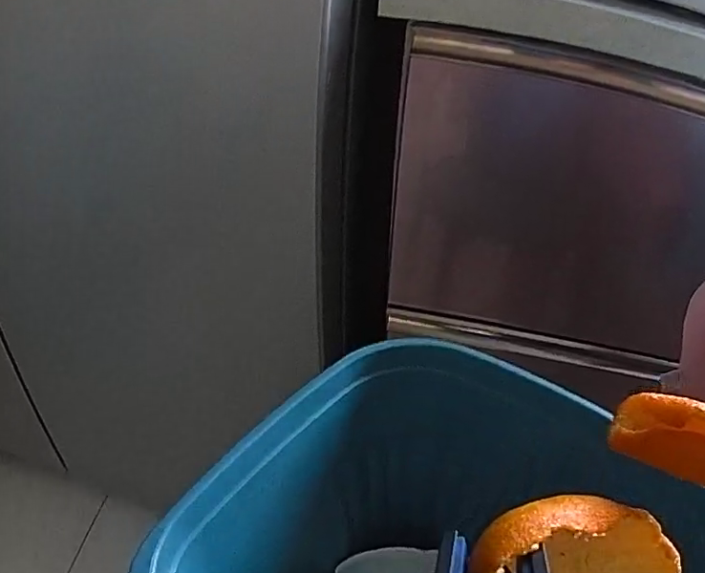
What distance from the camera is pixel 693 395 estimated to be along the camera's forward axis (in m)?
0.448

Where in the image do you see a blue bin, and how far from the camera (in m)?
(255, 504), 0.232 m

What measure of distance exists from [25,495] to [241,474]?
0.995 m

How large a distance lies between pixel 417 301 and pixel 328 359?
4.85 inches

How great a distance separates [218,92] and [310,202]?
132mm

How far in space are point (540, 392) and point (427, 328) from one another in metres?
0.437

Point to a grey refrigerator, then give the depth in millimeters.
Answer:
[102,65], 494 millimeters

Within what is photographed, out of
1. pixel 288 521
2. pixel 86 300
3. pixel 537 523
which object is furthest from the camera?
pixel 86 300

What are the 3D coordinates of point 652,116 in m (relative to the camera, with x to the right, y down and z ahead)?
(0.263, -0.167, 0.475)

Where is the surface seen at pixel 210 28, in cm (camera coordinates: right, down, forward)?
(-12.8, -21.9, 45.4)

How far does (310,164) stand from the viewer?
50.3cm

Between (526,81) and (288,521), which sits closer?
(288,521)

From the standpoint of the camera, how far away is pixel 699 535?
19.2 cm

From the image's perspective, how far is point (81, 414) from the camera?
0.815m

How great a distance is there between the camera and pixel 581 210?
1.805 feet

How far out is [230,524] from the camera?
220 mm

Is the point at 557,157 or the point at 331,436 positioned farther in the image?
the point at 557,157

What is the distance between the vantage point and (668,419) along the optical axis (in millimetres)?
129

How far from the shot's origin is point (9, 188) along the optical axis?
0.607 m
